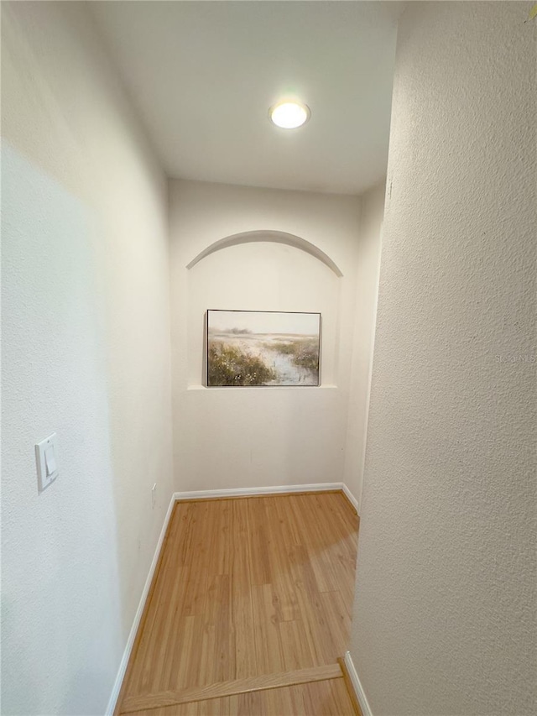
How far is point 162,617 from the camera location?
4.42 ft

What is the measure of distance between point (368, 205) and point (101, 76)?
1777 millimetres

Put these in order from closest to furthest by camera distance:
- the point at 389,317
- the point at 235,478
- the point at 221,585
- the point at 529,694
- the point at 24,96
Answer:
1. the point at 529,694
2. the point at 24,96
3. the point at 389,317
4. the point at 221,585
5. the point at 235,478

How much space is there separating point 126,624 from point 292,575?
904mm

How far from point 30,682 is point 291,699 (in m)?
1.02

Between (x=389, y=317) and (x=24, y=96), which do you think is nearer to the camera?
(x=24, y=96)

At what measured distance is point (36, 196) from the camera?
625mm

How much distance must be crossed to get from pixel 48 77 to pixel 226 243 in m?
1.47

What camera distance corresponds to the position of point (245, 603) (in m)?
1.42

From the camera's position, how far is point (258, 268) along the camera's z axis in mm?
2172

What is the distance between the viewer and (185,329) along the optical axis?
6.93 feet

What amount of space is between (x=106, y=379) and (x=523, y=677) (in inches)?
50.8

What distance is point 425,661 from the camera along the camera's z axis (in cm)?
71

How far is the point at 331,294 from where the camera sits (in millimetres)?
2268

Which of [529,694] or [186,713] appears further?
[186,713]

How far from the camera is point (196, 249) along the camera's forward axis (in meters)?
2.02

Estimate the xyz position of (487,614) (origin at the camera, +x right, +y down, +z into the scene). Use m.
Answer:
(0.45, 0.53, 0.54)

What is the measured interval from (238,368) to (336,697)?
1793mm

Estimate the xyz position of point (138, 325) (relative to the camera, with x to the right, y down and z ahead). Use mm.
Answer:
(-666, -167, 1339)

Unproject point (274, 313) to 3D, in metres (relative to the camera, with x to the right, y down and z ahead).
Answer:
(0.05, -0.37, 2.19)

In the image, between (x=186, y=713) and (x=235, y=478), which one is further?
(x=235, y=478)

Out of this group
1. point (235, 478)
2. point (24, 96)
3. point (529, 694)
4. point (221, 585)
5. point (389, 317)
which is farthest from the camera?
point (235, 478)

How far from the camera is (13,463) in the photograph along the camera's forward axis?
0.56 m
